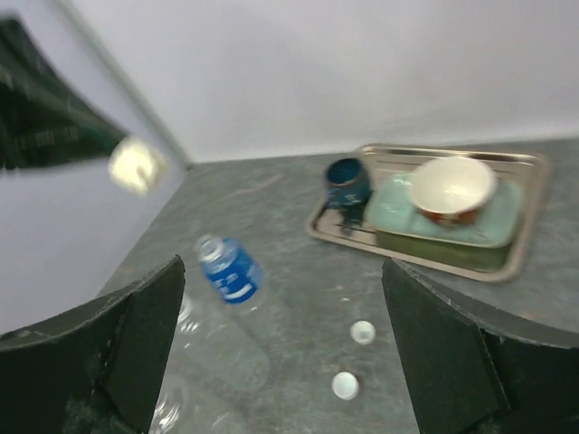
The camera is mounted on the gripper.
From where this photo was taken, how far away is the green plate at column 398, row 212?
Answer: 591 millimeters
What's the 3D distance the green plate at column 398, row 212 to the point at column 144, row 38?
Answer: 684 millimeters
In this picture, how far from the camera is the dark blue cup at column 346, row 184?
Answer: 619 millimeters
